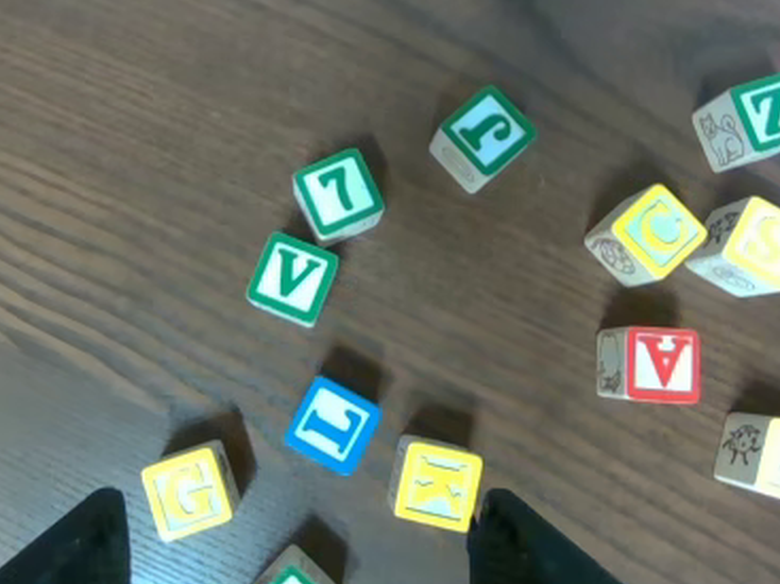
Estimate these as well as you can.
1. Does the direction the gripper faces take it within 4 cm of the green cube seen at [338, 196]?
yes
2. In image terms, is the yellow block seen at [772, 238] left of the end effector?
no
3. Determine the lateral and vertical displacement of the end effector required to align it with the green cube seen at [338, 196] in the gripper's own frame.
right: 19 mm and down: 20 mm
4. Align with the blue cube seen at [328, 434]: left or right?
right
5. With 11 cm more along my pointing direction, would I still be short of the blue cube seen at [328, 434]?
yes
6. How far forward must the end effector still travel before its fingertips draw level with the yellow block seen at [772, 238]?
about 188 mm
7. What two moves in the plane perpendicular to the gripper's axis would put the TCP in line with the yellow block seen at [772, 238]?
right: 195 mm and down: 33 mm
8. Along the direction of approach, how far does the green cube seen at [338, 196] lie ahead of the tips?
about 201 mm
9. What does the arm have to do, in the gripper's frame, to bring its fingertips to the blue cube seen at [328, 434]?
right: 14 mm, down: 101 mm and forward: 149 mm
